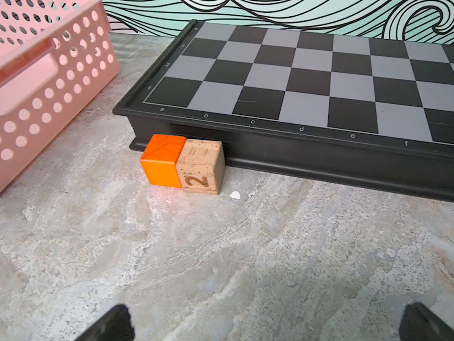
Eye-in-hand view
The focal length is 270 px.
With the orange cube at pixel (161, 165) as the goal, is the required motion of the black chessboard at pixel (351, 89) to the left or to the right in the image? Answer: left
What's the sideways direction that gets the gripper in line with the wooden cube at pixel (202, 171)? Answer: left
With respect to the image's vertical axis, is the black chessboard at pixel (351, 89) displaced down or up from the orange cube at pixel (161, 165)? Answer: up
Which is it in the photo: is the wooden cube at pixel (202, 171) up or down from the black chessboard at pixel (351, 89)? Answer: down
